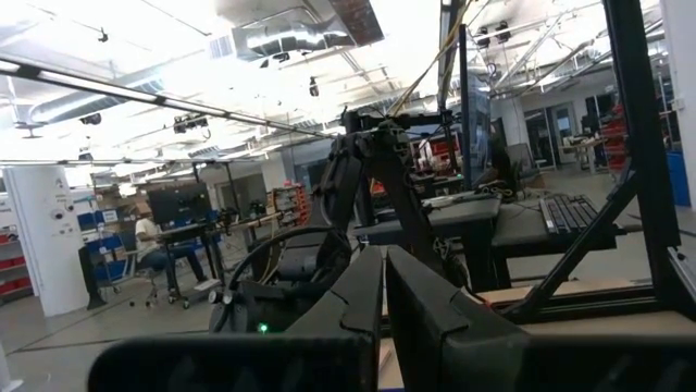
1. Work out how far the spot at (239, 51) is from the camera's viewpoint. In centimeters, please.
428.8 centimeters
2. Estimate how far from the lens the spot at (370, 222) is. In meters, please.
1.151 meters
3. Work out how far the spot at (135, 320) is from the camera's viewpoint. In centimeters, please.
440.2 centimeters
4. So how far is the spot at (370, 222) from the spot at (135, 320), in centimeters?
451.7 centimeters
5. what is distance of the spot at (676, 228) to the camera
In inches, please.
22.8 inches
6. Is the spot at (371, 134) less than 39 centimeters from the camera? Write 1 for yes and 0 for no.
0
